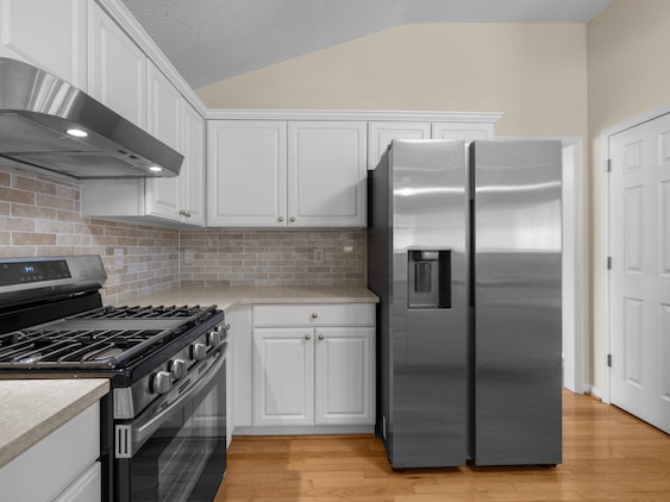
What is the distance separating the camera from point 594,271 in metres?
3.26

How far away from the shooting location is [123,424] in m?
0.99

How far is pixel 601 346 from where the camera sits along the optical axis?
3209 mm

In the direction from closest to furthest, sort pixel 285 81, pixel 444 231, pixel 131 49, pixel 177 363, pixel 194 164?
pixel 177 363, pixel 131 49, pixel 444 231, pixel 194 164, pixel 285 81

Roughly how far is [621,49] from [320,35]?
7.40 ft

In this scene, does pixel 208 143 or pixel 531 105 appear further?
pixel 531 105

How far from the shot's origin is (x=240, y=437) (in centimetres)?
254

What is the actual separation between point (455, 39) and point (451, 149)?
5.58ft

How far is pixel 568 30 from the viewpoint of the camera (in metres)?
3.33

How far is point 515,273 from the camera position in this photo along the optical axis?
2170 millimetres

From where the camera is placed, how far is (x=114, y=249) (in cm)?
218

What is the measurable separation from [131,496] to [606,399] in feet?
11.4

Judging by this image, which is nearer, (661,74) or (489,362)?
(489,362)

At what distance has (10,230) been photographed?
4.79 ft

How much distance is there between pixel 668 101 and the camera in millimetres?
2622

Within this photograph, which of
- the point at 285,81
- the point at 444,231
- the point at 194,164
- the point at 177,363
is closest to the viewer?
the point at 177,363

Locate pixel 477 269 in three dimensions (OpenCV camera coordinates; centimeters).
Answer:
(77, 10, 216)

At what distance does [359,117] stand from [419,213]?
1.07m

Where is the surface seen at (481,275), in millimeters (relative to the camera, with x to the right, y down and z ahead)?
(791, 132, 2158)

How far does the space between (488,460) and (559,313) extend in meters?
0.90

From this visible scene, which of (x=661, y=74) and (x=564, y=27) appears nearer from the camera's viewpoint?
(x=661, y=74)

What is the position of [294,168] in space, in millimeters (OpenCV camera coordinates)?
(-293, -596, 2841)

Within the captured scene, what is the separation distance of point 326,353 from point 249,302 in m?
0.58
